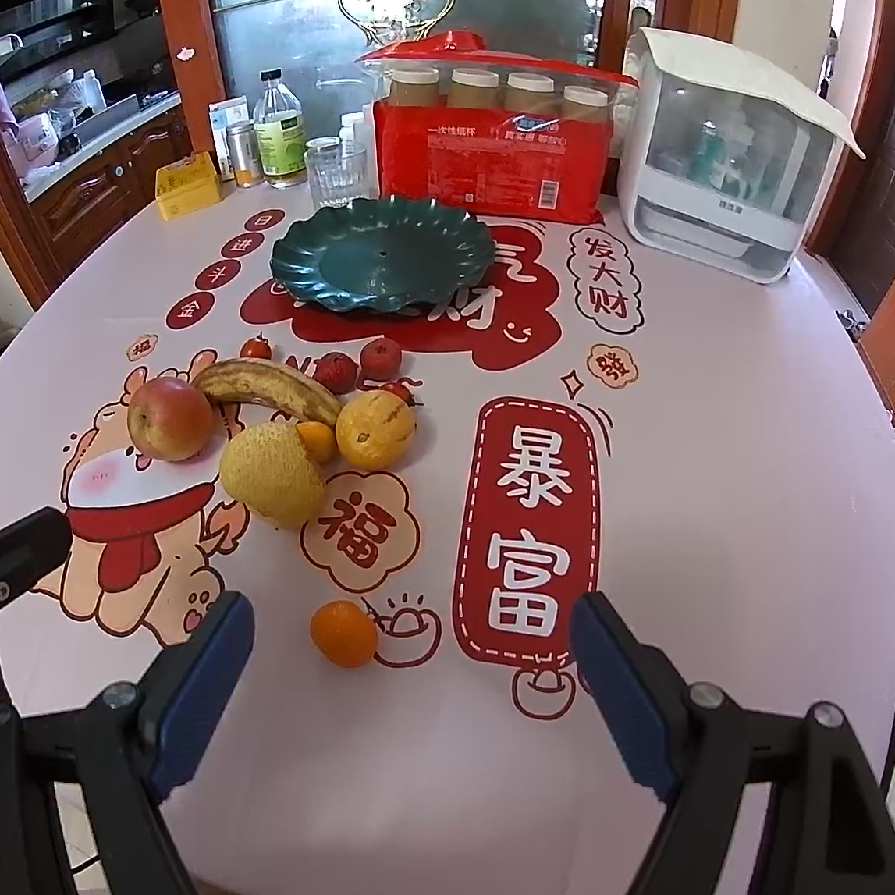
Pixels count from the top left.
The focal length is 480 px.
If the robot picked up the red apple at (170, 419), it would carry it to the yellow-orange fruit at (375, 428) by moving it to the right in the frame.
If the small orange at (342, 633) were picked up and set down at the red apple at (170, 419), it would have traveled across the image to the left.
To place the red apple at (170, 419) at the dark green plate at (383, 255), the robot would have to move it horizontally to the right in the image.
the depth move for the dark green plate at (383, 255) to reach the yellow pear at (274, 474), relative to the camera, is closer
